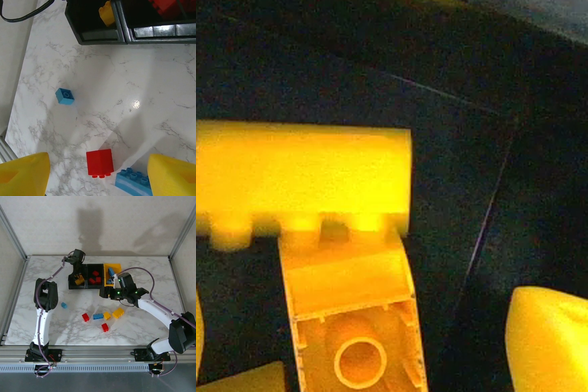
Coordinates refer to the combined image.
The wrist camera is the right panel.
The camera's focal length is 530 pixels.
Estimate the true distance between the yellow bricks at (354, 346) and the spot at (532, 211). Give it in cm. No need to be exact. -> Looks like 6 centimeters.
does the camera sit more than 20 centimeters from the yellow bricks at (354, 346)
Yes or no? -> no
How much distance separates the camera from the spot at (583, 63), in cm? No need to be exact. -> 9 centimeters.
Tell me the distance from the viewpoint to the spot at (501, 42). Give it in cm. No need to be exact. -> Its depth is about 9 centimeters.
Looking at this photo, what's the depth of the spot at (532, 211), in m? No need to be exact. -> About 0.14 meters from the camera.
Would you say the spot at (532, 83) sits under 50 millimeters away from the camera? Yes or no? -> no
